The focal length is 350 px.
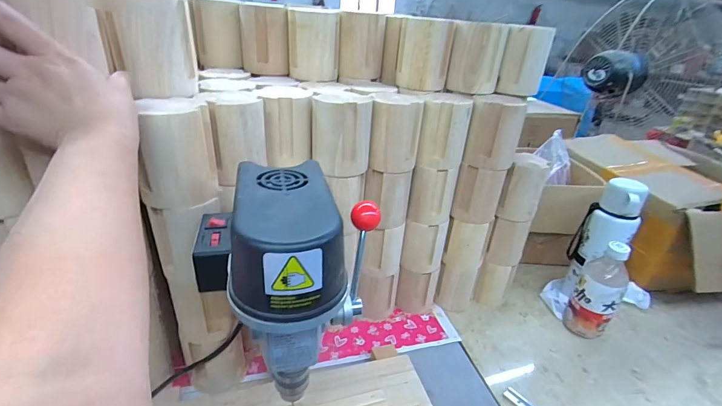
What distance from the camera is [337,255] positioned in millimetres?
262

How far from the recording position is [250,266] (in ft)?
0.789

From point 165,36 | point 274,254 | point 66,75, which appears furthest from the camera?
point 165,36

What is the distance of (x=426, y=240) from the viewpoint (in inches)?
23.34

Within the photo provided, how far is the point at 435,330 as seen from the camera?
0.634m

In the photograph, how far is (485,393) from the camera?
533mm

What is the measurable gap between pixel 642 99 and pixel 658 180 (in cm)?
66.4

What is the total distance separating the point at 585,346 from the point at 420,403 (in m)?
0.344

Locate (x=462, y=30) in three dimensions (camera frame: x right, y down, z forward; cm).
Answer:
(15.2, -25.8, 53.2)

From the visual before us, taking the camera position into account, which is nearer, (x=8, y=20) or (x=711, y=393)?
(x=8, y=20)

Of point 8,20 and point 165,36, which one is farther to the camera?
point 165,36

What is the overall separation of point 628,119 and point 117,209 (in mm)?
1595

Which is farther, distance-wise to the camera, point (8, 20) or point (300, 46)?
point (300, 46)

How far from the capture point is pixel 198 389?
497 mm

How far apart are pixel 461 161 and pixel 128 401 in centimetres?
50.2

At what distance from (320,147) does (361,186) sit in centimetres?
9.7

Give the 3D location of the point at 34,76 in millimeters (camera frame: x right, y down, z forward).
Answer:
(-238, -92, 257)

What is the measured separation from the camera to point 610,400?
0.531m

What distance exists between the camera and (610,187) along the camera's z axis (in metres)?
0.631

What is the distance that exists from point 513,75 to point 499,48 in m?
0.054

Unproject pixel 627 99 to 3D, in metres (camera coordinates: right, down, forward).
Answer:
(0.976, -0.380, 1.304)

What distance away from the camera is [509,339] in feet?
2.022

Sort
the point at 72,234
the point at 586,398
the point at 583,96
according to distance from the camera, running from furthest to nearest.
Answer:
the point at 583,96 > the point at 586,398 > the point at 72,234
